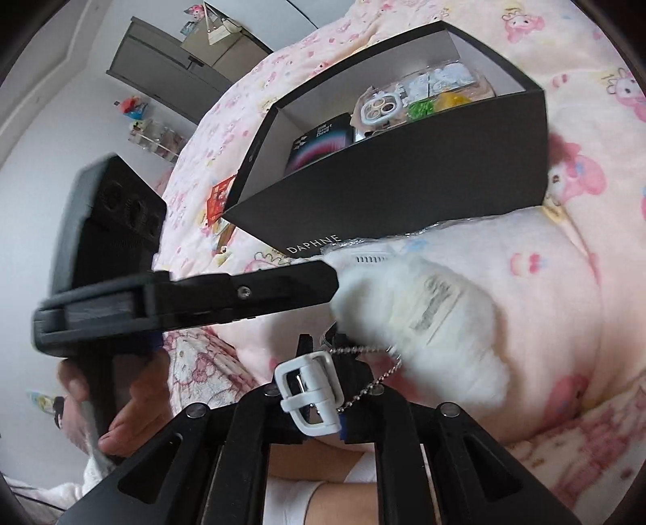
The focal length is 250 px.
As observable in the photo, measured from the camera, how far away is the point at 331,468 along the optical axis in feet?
0.585

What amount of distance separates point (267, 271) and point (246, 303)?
0.052ft

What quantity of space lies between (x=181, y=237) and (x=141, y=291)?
0.625 metres

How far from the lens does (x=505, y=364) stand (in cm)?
9.9

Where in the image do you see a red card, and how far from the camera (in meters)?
(218,198), 0.519 meters

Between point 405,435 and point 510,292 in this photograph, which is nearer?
point 405,435

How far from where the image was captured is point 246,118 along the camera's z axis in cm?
55.8

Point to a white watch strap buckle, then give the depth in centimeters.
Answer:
(309, 394), 7.2 centimeters

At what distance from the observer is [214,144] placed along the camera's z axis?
76.5 cm

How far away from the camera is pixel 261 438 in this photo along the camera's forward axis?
6.0 cm

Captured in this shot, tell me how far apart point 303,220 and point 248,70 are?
215.3 cm

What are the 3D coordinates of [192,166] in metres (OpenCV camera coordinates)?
(-0.522, -0.444, 0.849)

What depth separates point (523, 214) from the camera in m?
0.148

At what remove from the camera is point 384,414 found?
69 mm

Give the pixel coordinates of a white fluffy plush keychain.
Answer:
(420, 319)

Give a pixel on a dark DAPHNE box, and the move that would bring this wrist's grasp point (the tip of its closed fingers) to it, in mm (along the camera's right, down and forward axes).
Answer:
[404, 190], offset (62, -102, 46)

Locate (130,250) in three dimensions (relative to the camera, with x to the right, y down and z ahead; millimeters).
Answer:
(-122, -16, 125)

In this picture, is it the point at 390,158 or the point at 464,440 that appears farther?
the point at 390,158

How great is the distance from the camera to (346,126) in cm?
28.6

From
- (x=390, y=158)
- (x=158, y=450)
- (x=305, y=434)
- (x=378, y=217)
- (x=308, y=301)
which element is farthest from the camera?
(x=378, y=217)

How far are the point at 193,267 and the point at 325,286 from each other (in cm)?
47.2
